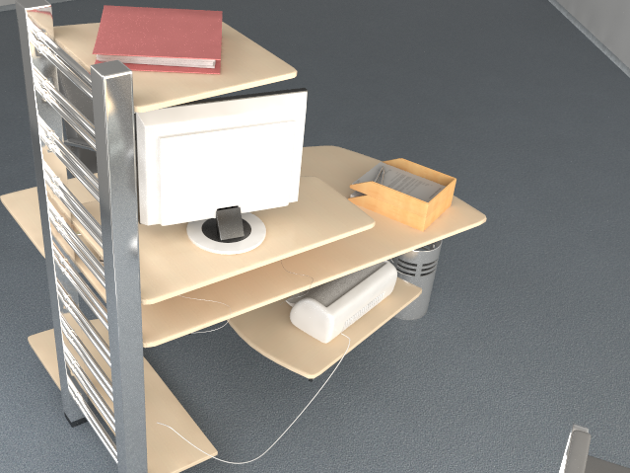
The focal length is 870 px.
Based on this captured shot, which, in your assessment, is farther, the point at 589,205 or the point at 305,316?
the point at 589,205

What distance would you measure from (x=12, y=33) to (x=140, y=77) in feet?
14.3

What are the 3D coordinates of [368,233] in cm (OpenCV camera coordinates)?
(18, -1, 305)

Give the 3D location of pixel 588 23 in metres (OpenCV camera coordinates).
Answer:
(2.10, -1.64, 6.96)

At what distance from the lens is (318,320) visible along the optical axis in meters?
3.19

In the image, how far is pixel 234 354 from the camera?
3.56 m

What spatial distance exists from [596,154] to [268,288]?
321 cm

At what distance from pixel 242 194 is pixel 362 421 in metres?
1.13

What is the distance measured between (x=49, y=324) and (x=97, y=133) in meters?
1.72

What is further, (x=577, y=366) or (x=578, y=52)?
(x=578, y=52)

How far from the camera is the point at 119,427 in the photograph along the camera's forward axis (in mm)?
2638

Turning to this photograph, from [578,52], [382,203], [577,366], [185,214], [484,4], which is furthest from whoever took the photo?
[484,4]

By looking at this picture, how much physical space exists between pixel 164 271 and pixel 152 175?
10.9 inches

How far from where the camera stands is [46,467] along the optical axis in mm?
2978

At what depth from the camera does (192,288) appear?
8.09ft

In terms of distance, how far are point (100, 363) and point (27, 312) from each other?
1.99 feet

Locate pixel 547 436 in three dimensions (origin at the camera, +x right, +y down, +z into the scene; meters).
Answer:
(0.88, 0.76, 3.34)

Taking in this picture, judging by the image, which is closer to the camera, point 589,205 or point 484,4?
point 589,205

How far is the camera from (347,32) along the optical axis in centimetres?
661

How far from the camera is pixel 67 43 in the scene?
7.64ft

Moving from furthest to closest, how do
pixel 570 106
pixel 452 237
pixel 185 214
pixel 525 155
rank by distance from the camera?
pixel 570 106
pixel 525 155
pixel 452 237
pixel 185 214

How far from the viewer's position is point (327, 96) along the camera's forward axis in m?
5.66

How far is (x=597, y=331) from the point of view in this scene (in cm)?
390
